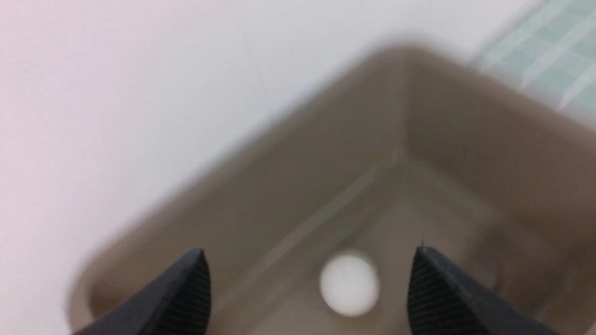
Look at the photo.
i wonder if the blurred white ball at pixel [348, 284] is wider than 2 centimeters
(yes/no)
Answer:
yes
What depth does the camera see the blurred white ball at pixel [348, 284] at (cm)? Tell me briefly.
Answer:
It's about 27.8 centimeters away.
